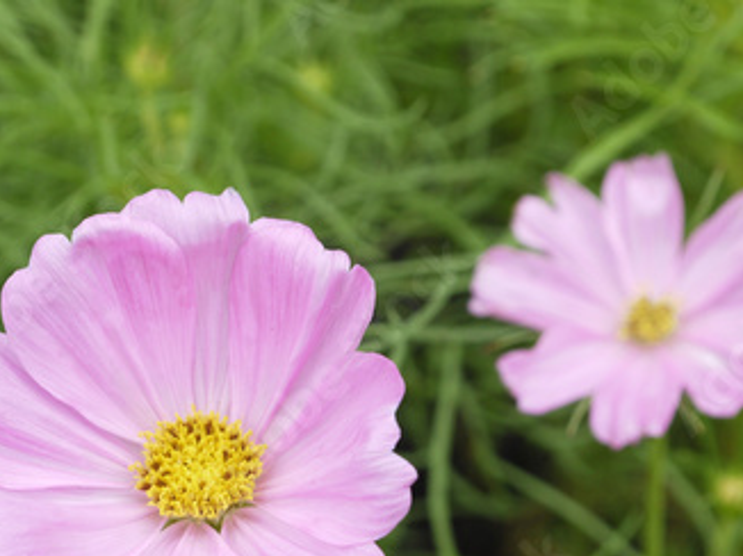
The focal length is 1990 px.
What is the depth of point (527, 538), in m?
0.439
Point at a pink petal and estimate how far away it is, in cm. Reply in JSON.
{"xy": [33, 536], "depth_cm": 26.3}
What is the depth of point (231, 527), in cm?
27.7
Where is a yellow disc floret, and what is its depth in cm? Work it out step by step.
Pixel: (199, 468)
Edges: (137, 475), (258, 459)
Span in the image = √((258 - 137)² + (475 - 459)²) = 122 px
True span ≈ 1.7 cm
Distance = focal length × true span / span in the image = 1990 × 1.7 / 122 = 27.7 cm
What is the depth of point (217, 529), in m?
0.280
